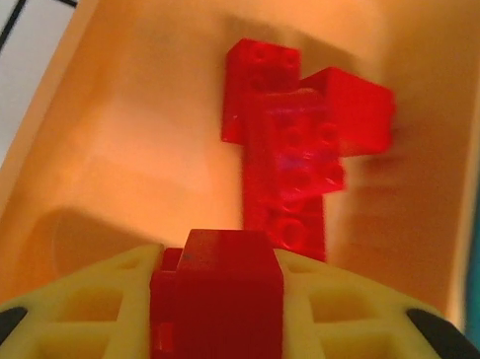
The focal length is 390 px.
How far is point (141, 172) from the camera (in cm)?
18.0
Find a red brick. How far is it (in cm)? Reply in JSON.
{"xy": [216, 291], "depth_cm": 6.6}
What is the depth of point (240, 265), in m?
0.07
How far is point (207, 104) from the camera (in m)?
0.20
